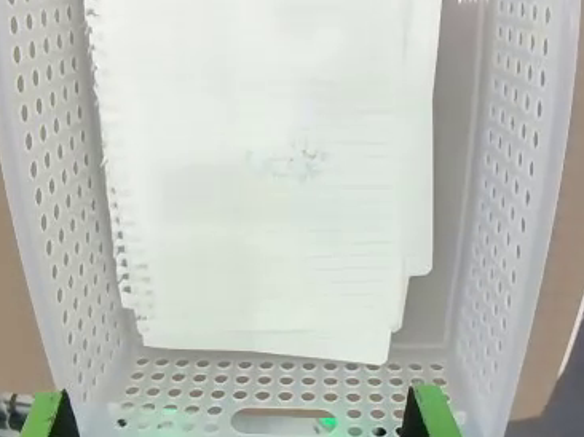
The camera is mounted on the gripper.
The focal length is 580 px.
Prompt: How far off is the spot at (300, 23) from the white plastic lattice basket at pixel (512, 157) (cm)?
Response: 11 cm

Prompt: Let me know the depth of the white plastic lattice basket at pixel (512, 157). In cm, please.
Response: 23 cm

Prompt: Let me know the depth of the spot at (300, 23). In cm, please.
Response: 25 cm

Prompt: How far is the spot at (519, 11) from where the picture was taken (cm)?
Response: 22 cm

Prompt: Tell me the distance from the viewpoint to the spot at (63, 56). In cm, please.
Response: 24 cm

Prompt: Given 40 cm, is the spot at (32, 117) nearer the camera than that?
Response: yes

